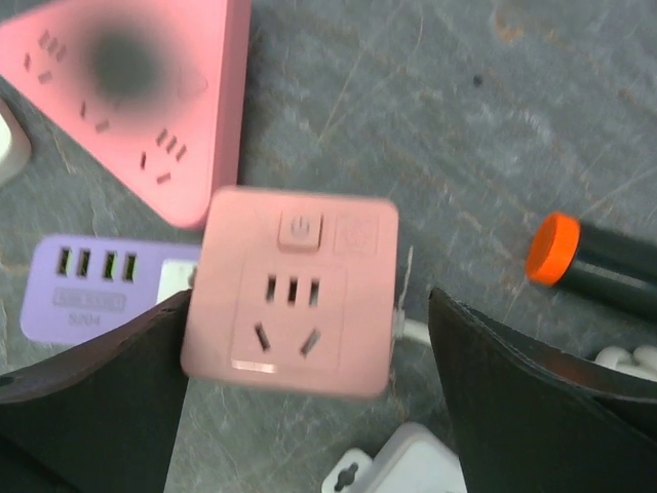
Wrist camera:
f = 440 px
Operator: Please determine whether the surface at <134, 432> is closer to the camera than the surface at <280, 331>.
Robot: yep
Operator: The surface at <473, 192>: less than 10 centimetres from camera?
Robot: nope
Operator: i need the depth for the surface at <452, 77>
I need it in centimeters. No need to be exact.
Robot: about 24 centimetres
